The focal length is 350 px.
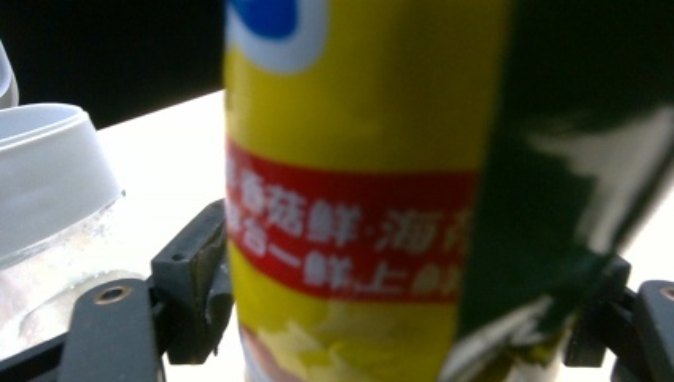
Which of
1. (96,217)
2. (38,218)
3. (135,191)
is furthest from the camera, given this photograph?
(135,191)

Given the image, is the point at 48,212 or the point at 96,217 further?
the point at 96,217

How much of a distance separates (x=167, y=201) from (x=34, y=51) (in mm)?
550

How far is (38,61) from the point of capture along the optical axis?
23.52 inches

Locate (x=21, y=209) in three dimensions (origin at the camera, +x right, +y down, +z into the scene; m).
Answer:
(-0.111, 0.007, 0.121)

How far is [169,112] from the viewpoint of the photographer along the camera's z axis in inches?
20.86

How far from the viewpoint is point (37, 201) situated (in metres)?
0.124

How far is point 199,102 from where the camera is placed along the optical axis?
56.8cm

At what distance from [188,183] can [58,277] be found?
0.548ft

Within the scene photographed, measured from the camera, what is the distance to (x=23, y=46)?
57.9cm

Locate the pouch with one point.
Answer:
[358,198]

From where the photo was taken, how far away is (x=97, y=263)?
15.3cm

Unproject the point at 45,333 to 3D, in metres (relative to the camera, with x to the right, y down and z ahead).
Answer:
(-0.120, 0.059, 0.142)

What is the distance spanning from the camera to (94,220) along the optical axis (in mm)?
149

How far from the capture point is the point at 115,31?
645 millimetres

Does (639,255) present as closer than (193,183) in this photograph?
Yes

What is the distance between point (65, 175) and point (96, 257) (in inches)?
1.59
